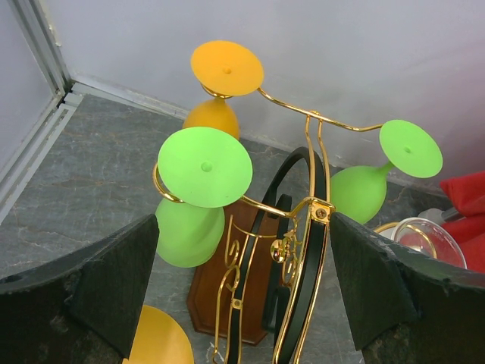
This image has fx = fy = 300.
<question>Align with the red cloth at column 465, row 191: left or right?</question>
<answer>Right, as far as I can tell.</answer>
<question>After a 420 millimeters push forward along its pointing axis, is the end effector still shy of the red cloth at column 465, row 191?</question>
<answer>No.</answer>
